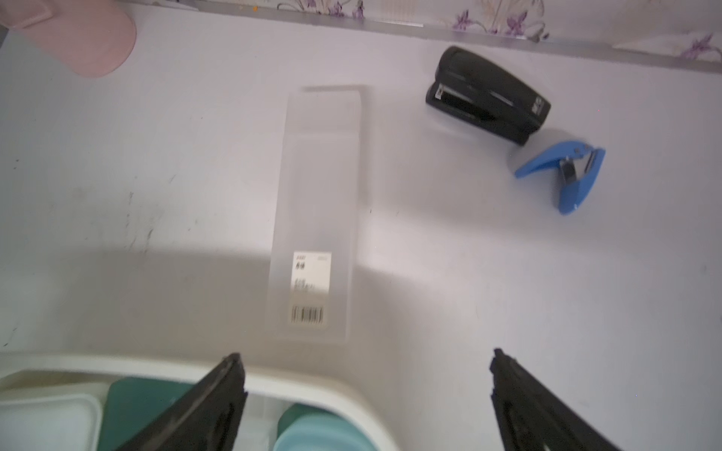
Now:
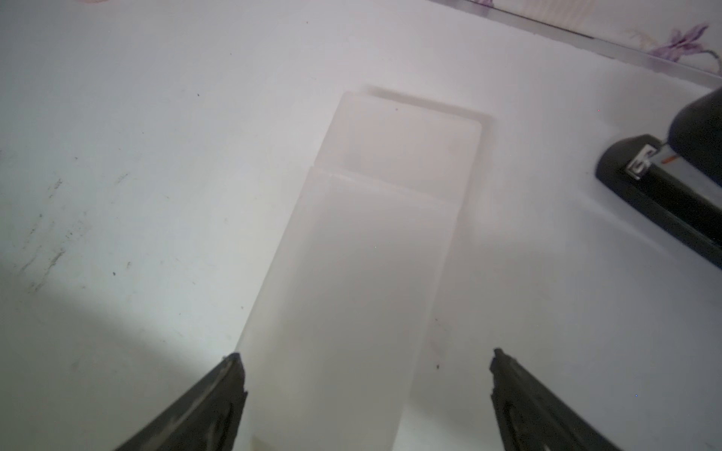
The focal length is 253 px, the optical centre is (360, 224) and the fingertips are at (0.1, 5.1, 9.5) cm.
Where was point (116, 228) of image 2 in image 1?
[180, 206]
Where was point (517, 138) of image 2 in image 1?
[385, 94]
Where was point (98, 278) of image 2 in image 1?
[181, 234]
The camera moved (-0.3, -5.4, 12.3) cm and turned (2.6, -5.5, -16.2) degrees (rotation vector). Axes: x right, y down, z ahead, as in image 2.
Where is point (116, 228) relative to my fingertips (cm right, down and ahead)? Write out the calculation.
Same point in image 1: (180, 206)
Lens distortion: small
With the camera's turn undone = (180, 206) rotated by (-2.6, 5.5, 16.2) degrees = (225, 175)
Parallax in x = 225 - 116 = 109 px
Pixels from centre = 225 - 360 = -135 px
Depth = (focal length * move right - pixels from centre * move ahead) / parallax = (253 * (-0.3) - (-135) * 12.3) / 109 = (-75.9 - (-1660.5)) / 109 = 1584.6 / 109 = 14.5 cm
Right of the camera = (x - centre x) * depth / focal length = (116 - 360) * 14.5 / 253 = -14.0 cm
Down from the camera = (y - centre y) * depth / focal length = (228 - 224) * 14.5 / 253 = 0.2 cm
Offset = (right, down, depth) - fingertips = (-14.0, 0.2, 14.5) - (0.1, 5.1, 9.5) = (-14.1, -4.9, 5.0) cm
Between the fingers? no
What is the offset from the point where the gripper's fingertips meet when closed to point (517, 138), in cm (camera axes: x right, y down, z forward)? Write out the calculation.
Same point in image 1: (385, 94)
Lens distortion: small, but non-square pixels can throw off triangulation
Depth by eye: about 14.0 cm
Right of the camera: about 8.7 cm
Down from the camera: about -4.4 cm
Offset = (right, down, depth) - fingertips = (8.7, -4.4, 14.0) - (0.1, 5.1, 9.5) = (8.6, -9.5, 4.5) cm
Between the fingers? no
